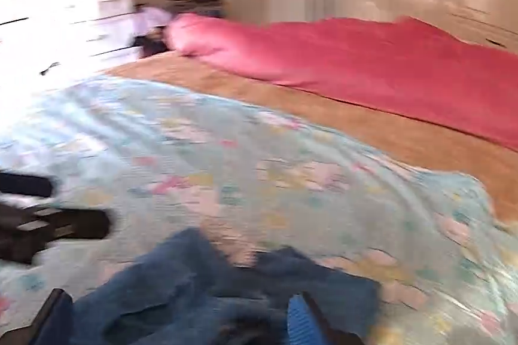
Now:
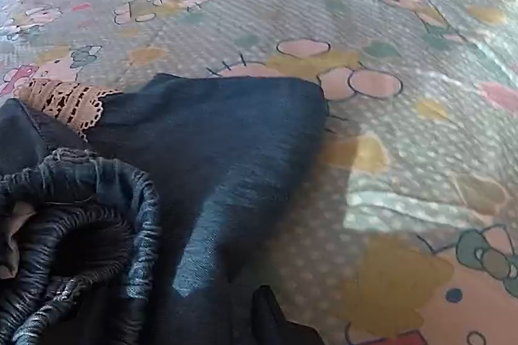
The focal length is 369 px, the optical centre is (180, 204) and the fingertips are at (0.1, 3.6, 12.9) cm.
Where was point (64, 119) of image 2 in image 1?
[223, 254]
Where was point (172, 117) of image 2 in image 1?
[297, 282]
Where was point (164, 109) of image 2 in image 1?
[293, 275]
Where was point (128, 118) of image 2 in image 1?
[267, 270]
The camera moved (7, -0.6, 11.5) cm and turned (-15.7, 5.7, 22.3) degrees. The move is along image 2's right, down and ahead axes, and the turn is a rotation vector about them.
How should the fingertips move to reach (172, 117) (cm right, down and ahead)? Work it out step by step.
Match in image 1: (297, 282)
Lens distortion: too large to triangulate
Estimated depth ≈ 17.6 cm
Right of the camera = (x - centre x) * depth / focal length = (172 - 180) * 17.6 / 369 = -0.4 cm
Down from the camera = (y - centre y) * depth / focal length = (117 - 204) * 17.6 / 369 = -4.1 cm
From the fingertips = (right, down, depth) - fingertips = (-0.4, -4.1, 17.6) - (0.1, 3.6, 12.9) = (-0.5, -7.7, 4.7) cm
Would the fingertips close on that exact spot? no
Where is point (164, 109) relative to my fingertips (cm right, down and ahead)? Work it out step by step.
Match in image 1: (293, 275)
Lens distortion: too large to triangulate
Estimated depth ≈ 18.1 cm
Right of the camera = (x - centre x) * depth / focal length = (164 - 180) * 18.1 / 369 = -0.8 cm
Down from the camera = (y - centre y) * depth / focal length = (109 - 204) * 18.1 / 369 = -4.7 cm
From the fingertips = (right, down, depth) - fingertips = (-0.8, -4.7, 18.1) - (0.1, 3.6, 12.9) = (-0.9, -8.3, 5.2) cm
Would the fingertips close on that exact spot? no
